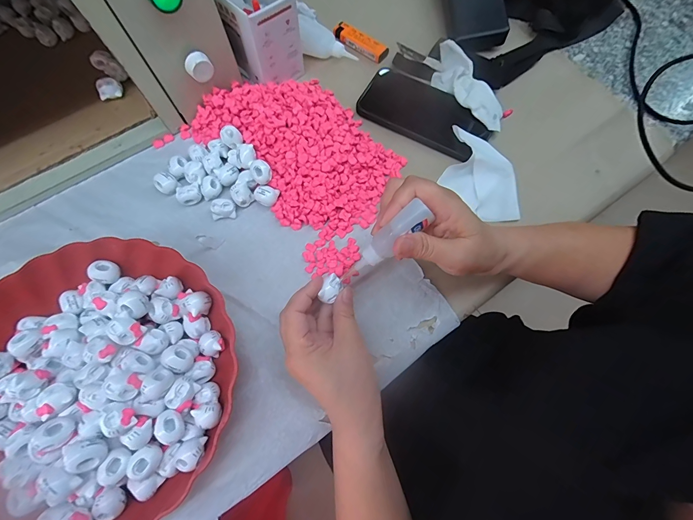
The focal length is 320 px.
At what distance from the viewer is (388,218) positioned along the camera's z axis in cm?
25.3

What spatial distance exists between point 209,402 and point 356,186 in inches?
10.01

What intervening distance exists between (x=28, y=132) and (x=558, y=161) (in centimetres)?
64.6

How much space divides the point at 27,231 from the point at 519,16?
2.239 feet

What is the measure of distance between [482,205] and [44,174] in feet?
1.623

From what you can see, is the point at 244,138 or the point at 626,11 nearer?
the point at 244,138

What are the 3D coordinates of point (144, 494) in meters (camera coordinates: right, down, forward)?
(-0.160, 0.186, 0.257)

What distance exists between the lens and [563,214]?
41.6 cm

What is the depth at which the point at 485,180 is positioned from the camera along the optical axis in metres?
0.364

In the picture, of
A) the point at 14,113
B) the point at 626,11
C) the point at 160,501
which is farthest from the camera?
the point at 626,11

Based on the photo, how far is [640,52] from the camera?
1.488 feet

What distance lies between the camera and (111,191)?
0.374m

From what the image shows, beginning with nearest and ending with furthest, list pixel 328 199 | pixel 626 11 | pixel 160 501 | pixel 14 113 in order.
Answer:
1. pixel 160 501
2. pixel 328 199
3. pixel 14 113
4. pixel 626 11

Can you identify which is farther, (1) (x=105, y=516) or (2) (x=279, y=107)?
(2) (x=279, y=107)

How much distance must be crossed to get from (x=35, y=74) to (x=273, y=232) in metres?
0.378

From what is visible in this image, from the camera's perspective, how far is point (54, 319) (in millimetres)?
295

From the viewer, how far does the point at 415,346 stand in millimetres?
315

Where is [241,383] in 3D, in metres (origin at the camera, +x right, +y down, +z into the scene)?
(-0.096, 0.113, 0.297)

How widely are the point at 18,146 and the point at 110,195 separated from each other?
123 mm

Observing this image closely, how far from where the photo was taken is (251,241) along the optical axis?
353 millimetres

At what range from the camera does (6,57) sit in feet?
1.367

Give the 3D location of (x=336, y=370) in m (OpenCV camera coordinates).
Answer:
(-0.008, 0.087, 0.256)

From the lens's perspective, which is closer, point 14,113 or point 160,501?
point 160,501
